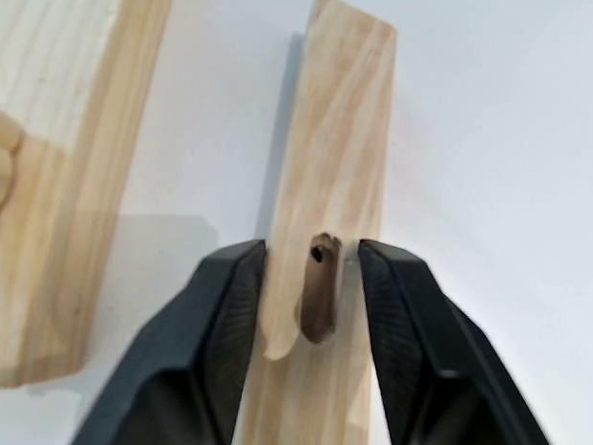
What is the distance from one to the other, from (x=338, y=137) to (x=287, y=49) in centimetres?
5.0

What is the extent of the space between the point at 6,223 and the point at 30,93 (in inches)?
1.54

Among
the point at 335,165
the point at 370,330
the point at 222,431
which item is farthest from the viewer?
the point at 335,165

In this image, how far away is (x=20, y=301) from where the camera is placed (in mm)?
73

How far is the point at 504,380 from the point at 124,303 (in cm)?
10.4

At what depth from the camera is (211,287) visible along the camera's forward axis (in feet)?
0.211

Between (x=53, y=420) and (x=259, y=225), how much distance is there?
0.084m

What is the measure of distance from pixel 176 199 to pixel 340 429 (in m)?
0.094

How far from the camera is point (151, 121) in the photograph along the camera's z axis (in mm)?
113

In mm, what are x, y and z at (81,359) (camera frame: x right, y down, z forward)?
(-66, 42, 88)

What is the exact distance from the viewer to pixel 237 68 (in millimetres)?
122

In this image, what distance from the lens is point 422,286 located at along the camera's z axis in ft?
0.211

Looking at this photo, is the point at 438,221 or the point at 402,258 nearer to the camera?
the point at 402,258

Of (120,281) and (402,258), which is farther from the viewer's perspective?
(120,281)

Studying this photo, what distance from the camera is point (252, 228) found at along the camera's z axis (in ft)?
0.347

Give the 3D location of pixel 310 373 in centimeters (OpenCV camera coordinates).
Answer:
(0.4, 4.7, 8.7)

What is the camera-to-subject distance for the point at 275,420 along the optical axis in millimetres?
83

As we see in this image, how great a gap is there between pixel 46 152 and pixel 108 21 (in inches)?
1.84

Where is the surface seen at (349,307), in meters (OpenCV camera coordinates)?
(0.017, 0.028, 0.093)

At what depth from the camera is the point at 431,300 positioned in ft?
0.201

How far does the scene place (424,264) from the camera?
0.071 metres

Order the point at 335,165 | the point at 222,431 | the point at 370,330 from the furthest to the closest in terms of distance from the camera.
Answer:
the point at 335,165 > the point at 370,330 > the point at 222,431
